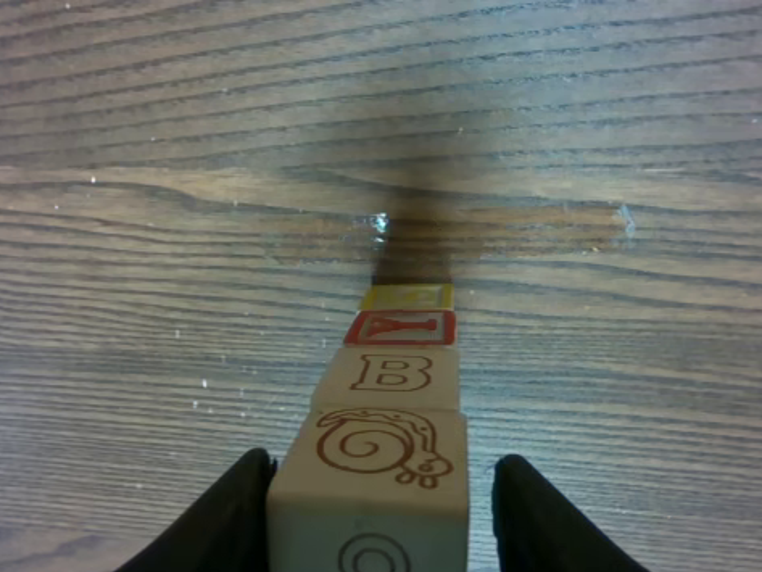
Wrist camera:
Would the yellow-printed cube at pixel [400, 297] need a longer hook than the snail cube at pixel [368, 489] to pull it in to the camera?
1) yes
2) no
1
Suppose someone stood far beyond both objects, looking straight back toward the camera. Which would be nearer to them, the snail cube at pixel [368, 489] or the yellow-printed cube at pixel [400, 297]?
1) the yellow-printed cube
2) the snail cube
1
